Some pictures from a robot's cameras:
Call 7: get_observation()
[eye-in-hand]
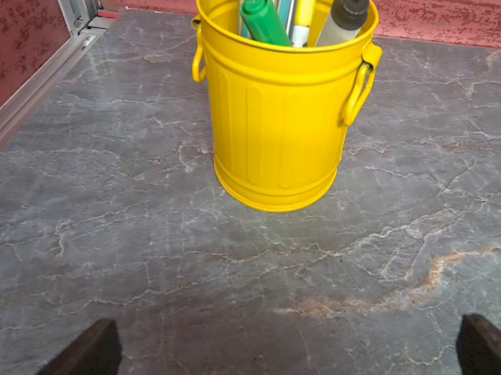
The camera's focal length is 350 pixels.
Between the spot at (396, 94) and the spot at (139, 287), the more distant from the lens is the spot at (396, 94).
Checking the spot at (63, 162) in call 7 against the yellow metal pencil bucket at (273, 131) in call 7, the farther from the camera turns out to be the spot at (63, 162) in call 7.
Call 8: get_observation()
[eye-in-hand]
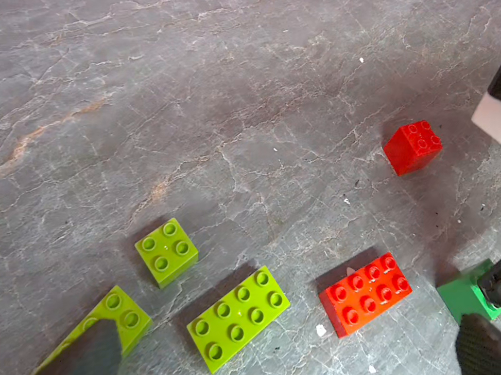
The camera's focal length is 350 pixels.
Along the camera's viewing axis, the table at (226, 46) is 375 mm out.
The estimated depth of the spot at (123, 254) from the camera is 275 mm.
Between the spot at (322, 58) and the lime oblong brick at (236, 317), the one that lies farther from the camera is the spot at (322, 58).
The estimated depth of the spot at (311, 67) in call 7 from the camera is 152 mm.
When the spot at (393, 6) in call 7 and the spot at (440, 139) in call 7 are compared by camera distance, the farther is the spot at (393, 6) in call 7.
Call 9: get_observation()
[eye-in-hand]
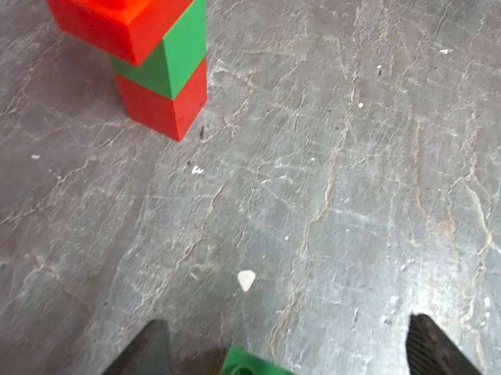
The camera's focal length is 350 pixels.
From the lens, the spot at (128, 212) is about 184 mm away.
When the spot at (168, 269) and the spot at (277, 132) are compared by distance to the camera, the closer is the spot at (168, 269).
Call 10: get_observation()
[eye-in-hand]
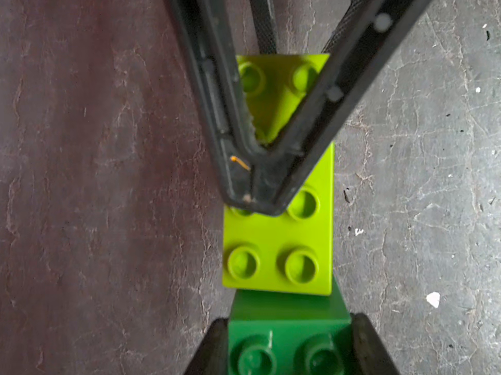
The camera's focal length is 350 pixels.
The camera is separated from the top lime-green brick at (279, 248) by 100 mm.
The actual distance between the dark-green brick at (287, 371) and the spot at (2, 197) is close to 282 mm.
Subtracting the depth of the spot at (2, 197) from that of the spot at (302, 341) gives -199 mm.
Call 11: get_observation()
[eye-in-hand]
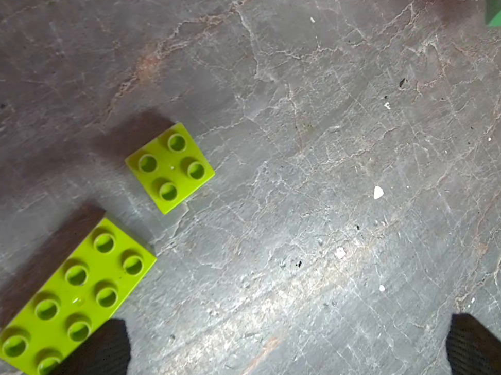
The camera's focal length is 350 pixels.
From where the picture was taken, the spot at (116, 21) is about 182 mm away.
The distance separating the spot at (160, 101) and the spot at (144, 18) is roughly 43 mm.
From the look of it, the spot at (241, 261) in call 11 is 214 mm from the camera.
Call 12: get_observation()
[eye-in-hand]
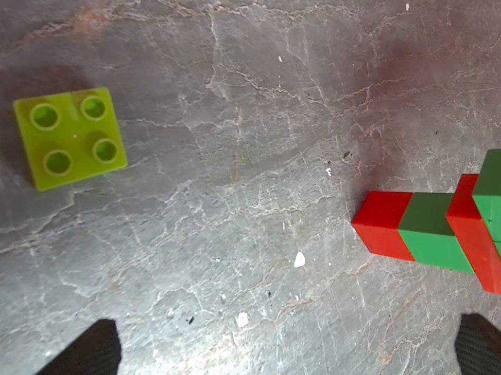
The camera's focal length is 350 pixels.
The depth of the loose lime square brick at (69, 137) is 138 mm.
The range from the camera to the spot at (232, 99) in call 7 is 180 mm.
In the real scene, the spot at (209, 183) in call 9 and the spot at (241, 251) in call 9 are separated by 39 mm, point to point.
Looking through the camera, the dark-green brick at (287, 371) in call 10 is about 92 mm away.
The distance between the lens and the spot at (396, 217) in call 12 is 228 mm.
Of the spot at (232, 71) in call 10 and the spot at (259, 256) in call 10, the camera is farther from the spot at (259, 256) in call 10.
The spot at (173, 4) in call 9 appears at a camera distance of 122 mm.
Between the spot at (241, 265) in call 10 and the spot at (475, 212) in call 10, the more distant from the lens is the spot at (475, 212) in call 10.
